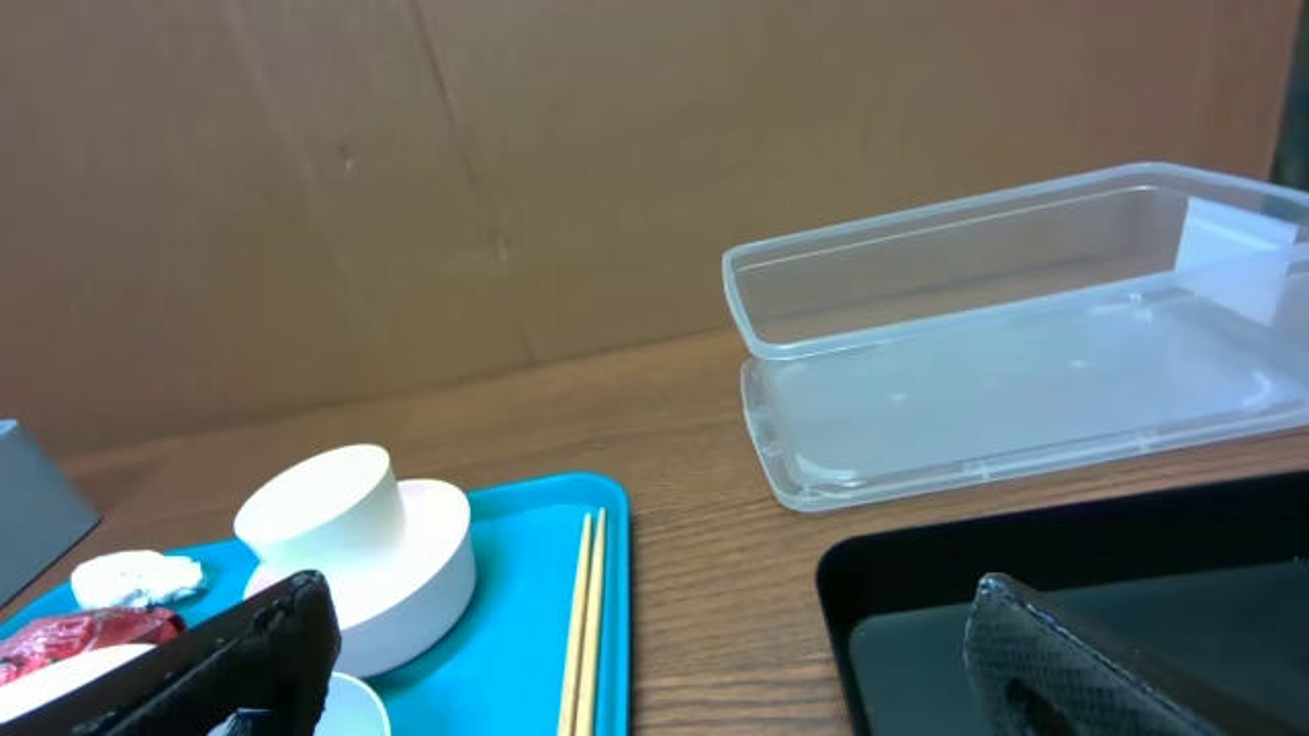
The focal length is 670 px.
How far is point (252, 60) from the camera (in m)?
0.528
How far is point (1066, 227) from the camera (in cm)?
48.5
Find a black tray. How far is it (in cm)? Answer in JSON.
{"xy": [1224, 524], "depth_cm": 27.9}
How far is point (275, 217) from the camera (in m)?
0.589
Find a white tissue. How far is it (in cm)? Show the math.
Position in the image: (138, 579)
Opposite edges: (70, 581), (201, 576)
Apparent size = √((201 − 70)² + (581 − 576)²) = 131 px
Real size ≈ 8.6 cm
Depth = focal length × real size / apparent size = 670 × 8.6 / 131 = 44.0 cm
